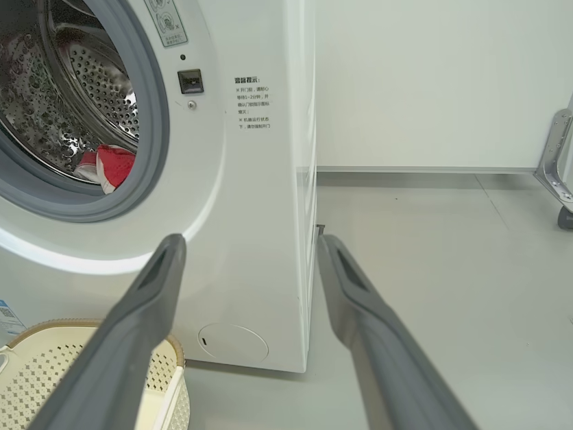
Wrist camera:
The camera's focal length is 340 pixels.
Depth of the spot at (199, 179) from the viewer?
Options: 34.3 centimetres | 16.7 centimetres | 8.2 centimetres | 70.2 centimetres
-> 34.3 centimetres
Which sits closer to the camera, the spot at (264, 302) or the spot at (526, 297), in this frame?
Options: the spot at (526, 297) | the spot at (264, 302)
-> the spot at (264, 302)
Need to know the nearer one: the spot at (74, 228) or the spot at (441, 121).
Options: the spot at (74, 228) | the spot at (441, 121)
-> the spot at (74, 228)
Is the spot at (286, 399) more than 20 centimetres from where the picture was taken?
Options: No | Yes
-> Yes
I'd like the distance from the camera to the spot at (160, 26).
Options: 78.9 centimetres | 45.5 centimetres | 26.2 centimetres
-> 26.2 centimetres
